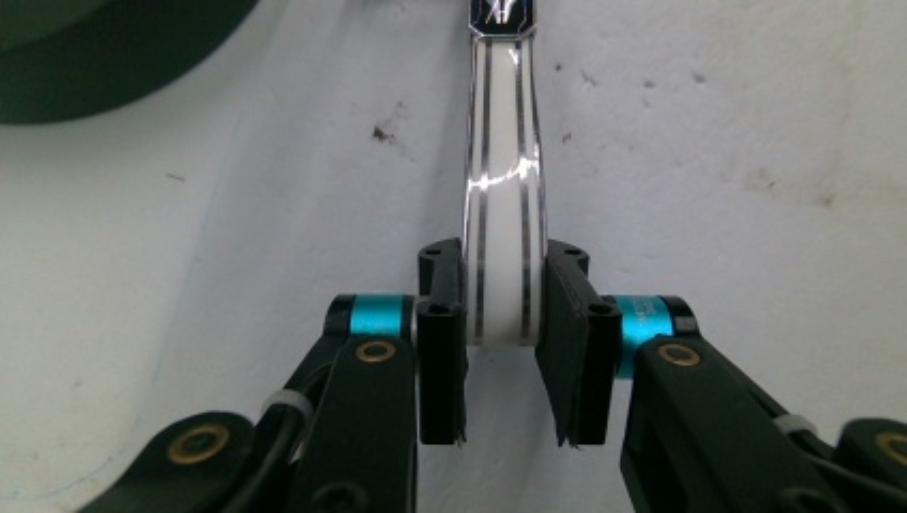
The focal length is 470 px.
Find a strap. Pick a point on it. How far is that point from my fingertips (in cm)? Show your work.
Where the fingertips would meet: pixel (493, 287), depth ≈ 11.4 cm
Strap: pixel (499, 214), depth ≈ 8.5 cm
Forward = object depth - fingertip depth = 8.5 - 11.4 = -2.9 cm
Right of the fingertips ≈ -0.1 cm
Down from the fingertips ≈ -1.5 cm
Distance = √(forward² + right² + down²) = √((-2.9)² + (-0.1)² + (-1.5)²) = 3.3 cm
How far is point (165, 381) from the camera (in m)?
0.123
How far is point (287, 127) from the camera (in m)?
0.129
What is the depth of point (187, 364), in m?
0.124
